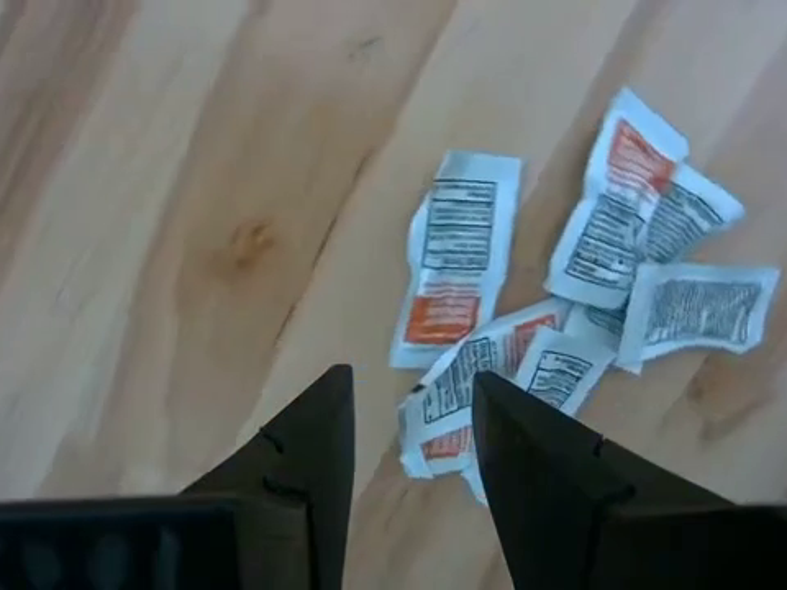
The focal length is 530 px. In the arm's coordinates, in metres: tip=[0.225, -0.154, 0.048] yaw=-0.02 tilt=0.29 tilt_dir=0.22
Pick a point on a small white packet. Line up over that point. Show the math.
Small white packet: at (459, 240)
Spot straight below the gripper: (362, 325)
Error right in the image ≈ 0.028 m
Error up in the image ≈ 0.024 m
Image right, in the arm's axes = (cos(yaw), sin(yaw)) = (cos(-0.02), sin(-0.02)) = (1.000, -0.020)
Image up, in the arm's axes = (-sin(yaw), cos(yaw)) = (0.020, 1.000)
Move = error right × image right + error up × image up = 0.028 × (1.000, -0.020) + 0.024 × (0.020, 1.000) = (0.028, 0.023) m
Goal = tip + move = (0.225, -0.154) + (0.028, 0.023) = (0.253, -0.131) m
Length of the move = √(0.028² + 0.023²) = 0.036 m
Lined up already (within 0.02 m)? 0.036 ≥ 0.02, so no
